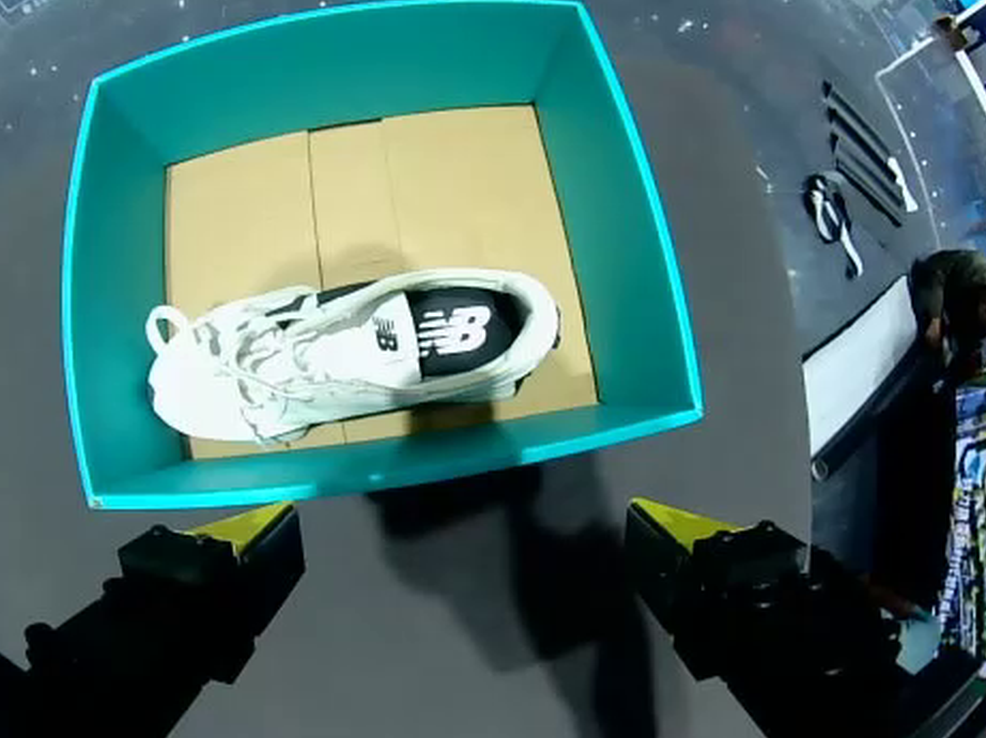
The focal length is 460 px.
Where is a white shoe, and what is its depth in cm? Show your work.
Pixel: (368, 345)
Edges: (345, 287), (364, 418)
Apparent size = sqrt((364 - 345)**2 + (418 - 287)**2) = 132 px
Actual size ~ 7.9 cm
Distance = focal length * actual size / apparent size = 460 * 7.9 / 132 = 27.5 cm
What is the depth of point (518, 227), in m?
0.377
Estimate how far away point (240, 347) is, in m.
0.262
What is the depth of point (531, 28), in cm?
28.0
